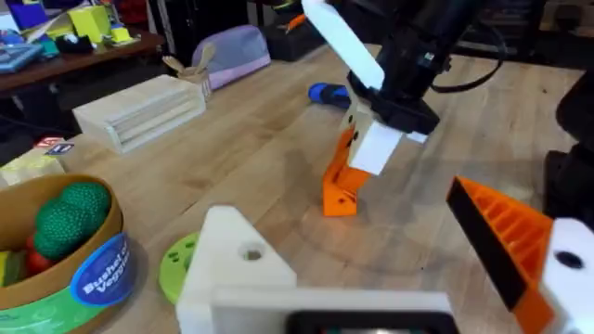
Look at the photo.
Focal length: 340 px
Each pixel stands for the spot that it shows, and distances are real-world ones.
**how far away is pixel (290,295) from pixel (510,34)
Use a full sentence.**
The direct distance between pixel (510,34) and pixel (290,295) works out to 195.1 cm.

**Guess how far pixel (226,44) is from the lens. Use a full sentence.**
Looking through the camera, pixel (226,44) is about 72.0 cm away.

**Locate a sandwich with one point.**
There isn't a sandwich in this view.

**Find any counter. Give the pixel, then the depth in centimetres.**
(278,167), 49.5 cm

